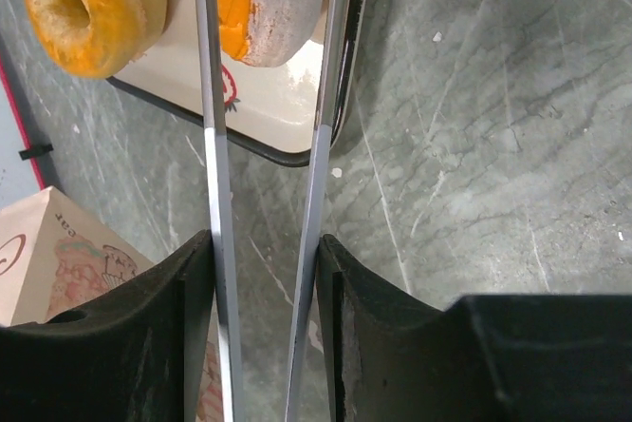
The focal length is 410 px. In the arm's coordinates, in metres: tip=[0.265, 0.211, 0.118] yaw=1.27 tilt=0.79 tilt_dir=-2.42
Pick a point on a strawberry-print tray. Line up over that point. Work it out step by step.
Strawberry-print tray: pixel (269, 94)
Going straight down, the gripper lands at: (406, 154)
Offset right in the picture: about -0.094 m
Offset up in the picture: about 0.018 m
Picture right, in the arm's axes = (cos(yaw), sin(yaw)) = (cos(1.27), sin(1.27)) = (0.296, 0.955)
Picture up, in the arm's axes = (-sin(yaw), cos(yaw)) = (-0.955, 0.296)
Move = offset right * picture right + offset up * picture up = -0.094 * (0.296, 0.955) + 0.018 * (-0.955, 0.296) = (-0.045, -0.084) m
Target = tip + move = (0.265, 0.211) + (-0.045, -0.084) = (0.220, 0.127) m
Distance to move = sqrt((-0.045)^2 + (-0.084)^2) = 0.095 m
Lined up before moving (within 0.02 m)? 0.095 >= 0.02, so no
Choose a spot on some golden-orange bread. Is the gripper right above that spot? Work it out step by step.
Golden-orange bread: pixel (96, 6)
Going straight down, the gripper lands at: (406, 154)
Offset right in the picture: about -0.158 m
Offset up in the picture: about 0.071 m
Picture right, in the arm's axes = (cos(yaw), sin(yaw)) = (cos(1.27), sin(1.27)) = (0.296, 0.955)
Picture up, in the arm's axes = (-sin(yaw), cos(yaw)) = (-0.955, 0.296)
Move = offset right * picture right + offset up * picture up = -0.158 * (0.296, 0.955) + 0.071 * (-0.955, 0.296) = (-0.115, -0.130) m
Target = tip + move = (0.265, 0.211) + (-0.115, -0.130) = (0.150, 0.081) m
Distance to move = sqrt((-0.115)^2 + (-0.130)^2) = 0.174 m
Lined up (within 0.02 m)? 0.174 >= 0.02, so no
